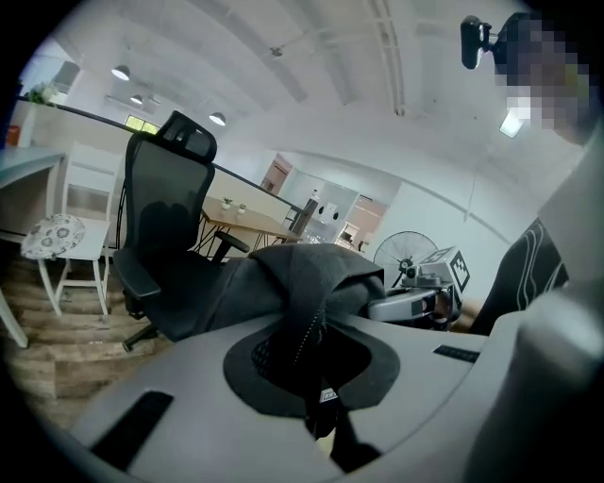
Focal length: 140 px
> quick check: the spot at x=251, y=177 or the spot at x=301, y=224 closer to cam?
The spot at x=301, y=224.
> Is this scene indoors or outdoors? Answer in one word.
Indoors
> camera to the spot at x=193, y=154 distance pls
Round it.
2 ft.
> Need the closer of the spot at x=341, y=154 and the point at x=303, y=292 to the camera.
The point at x=303, y=292.
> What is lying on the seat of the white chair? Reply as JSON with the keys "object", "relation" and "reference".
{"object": "patterned cushion", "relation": "on", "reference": "white chair"}
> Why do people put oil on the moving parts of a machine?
Oil reduces friction, so the parts move smoothly and wear out more slowly.
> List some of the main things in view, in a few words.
Office chair, white chair, wooden table, fan, ceiling lamps
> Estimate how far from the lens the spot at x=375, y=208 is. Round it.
13 ft.
